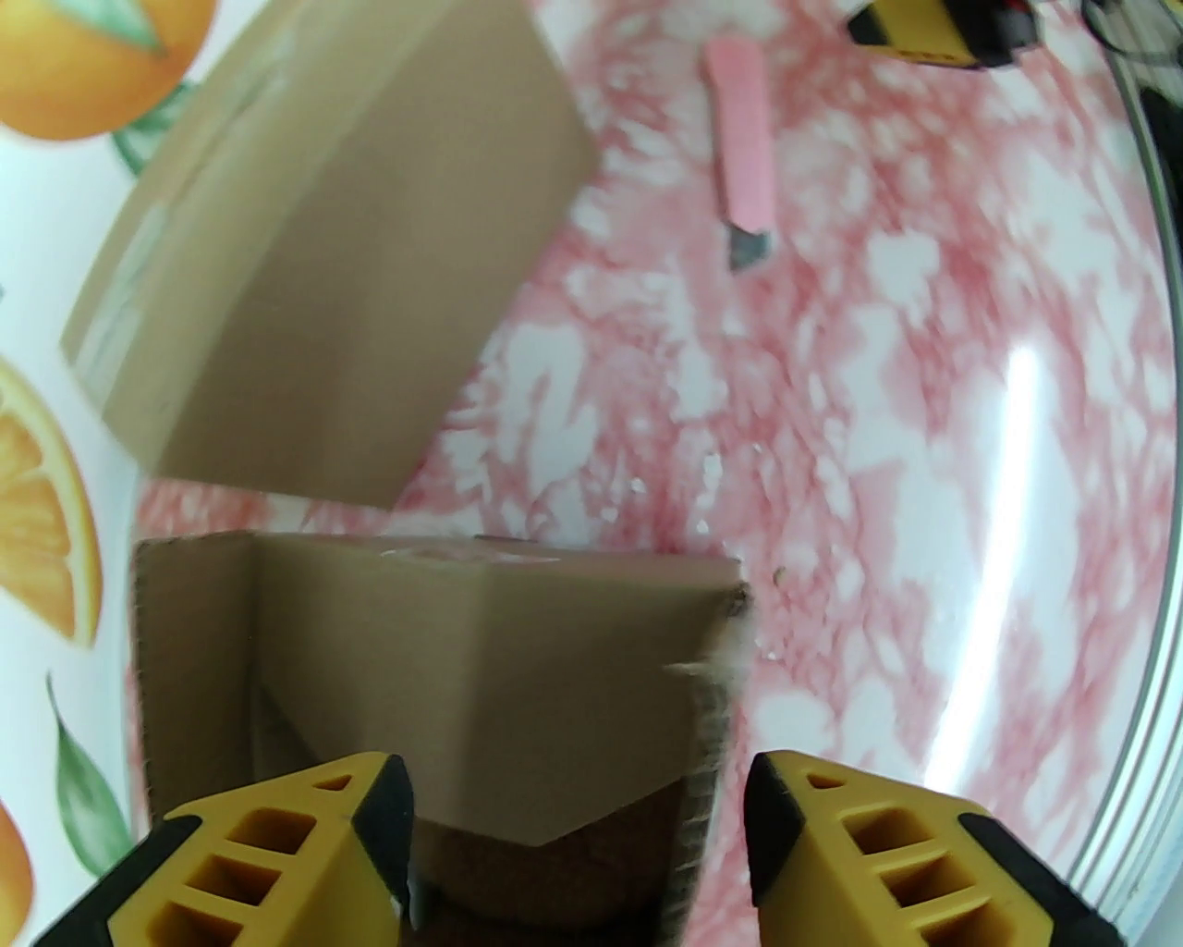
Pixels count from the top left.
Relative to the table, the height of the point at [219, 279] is 16.9 cm.
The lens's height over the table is 29.8 cm.
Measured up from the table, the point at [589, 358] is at 0.0 cm.
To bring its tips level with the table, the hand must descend 20.7 cm.
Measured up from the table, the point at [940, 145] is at 0.0 cm.
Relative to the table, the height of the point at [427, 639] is 16.9 cm.
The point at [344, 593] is 17.0 cm above the table.
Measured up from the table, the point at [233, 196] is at 17.0 cm.
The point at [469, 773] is 16.5 cm above the table.
